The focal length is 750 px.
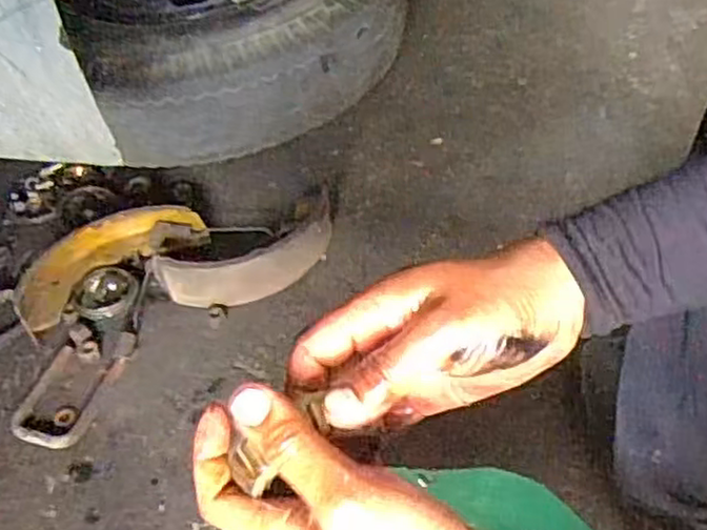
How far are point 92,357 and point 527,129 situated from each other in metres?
0.73

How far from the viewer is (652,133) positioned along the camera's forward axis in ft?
3.77

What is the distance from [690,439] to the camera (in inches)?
23.35

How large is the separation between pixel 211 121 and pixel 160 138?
80mm

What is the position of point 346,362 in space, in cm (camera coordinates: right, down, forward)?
(-0.3, 4.9, 37.9)

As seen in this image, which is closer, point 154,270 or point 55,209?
point 154,270

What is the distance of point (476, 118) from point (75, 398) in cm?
73.3

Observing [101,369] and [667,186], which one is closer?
[667,186]

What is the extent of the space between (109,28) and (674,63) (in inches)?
35.98

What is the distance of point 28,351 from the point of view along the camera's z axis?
3.018ft

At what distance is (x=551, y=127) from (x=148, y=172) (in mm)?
628

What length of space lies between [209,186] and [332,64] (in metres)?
0.26

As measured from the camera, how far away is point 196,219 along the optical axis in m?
1.00

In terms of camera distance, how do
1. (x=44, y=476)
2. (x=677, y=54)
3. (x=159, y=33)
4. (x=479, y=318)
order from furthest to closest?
(x=677, y=54) → (x=159, y=33) → (x=44, y=476) → (x=479, y=318)

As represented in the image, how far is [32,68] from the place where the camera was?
57.8 centimetres

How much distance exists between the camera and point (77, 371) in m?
0.90

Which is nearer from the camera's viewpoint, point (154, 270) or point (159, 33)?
point (154, 270)

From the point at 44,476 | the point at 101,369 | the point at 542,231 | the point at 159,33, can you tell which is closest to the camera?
the point at 542,231

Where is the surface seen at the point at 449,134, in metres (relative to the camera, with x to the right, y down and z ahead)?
(0.151, -0.205, 1.177)

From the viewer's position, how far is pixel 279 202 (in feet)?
3.41

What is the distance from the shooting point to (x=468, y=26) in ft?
4.59

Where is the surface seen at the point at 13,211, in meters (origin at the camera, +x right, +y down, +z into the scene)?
(-0.492, -0.077, 1.086)

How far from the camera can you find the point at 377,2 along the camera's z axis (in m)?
1.15
